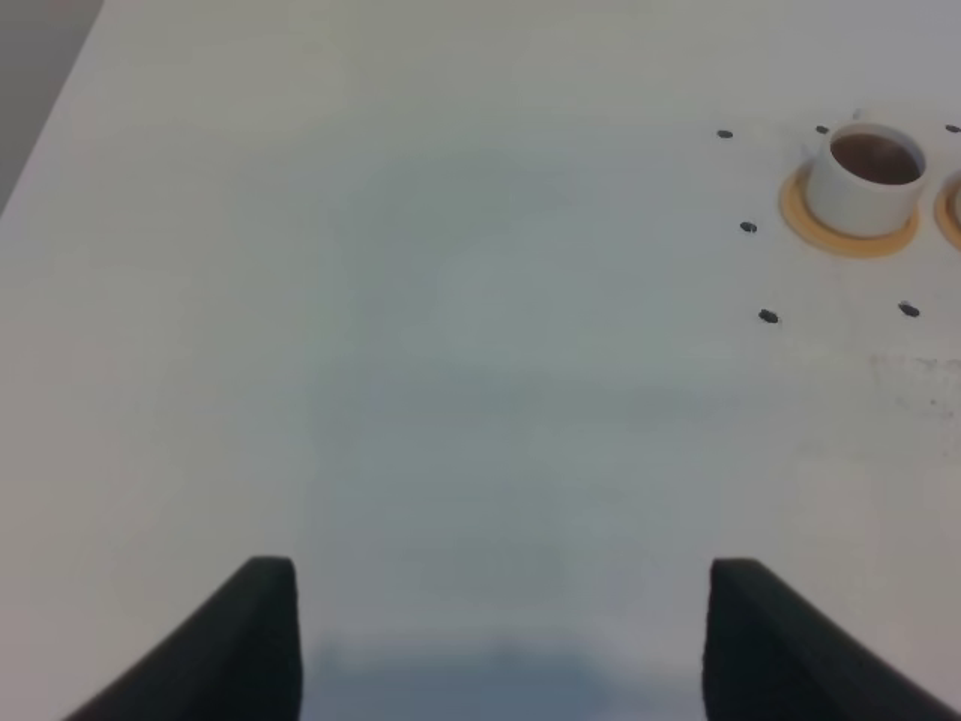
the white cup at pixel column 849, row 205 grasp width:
4.8 cm.
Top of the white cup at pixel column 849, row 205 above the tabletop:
3.0 cm.
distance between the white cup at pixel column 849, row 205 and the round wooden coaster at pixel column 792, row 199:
3.2 cm.
